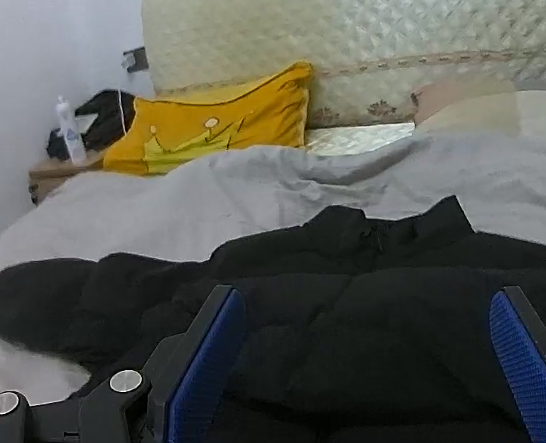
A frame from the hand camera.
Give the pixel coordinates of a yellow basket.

This photo doesn't show any yellow basket.

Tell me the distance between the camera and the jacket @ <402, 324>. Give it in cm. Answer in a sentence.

In camera coordinates, the jacket @ <402, 324> has a depth of 33.1 centimetres.

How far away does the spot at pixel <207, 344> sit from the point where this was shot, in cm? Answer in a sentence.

The image puts the spot at pixel <207, 344> at a depth of 9.7 centimetres.

